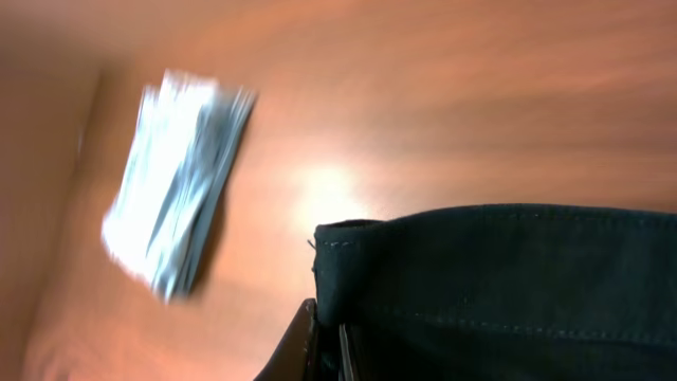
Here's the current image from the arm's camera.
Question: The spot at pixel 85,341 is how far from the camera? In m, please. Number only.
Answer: 0.557

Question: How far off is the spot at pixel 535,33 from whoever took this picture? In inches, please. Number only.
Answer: 11.3

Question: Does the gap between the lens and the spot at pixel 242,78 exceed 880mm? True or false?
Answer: false

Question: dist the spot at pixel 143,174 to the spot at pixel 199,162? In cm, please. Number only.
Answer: 11.6

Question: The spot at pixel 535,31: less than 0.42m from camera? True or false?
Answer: true

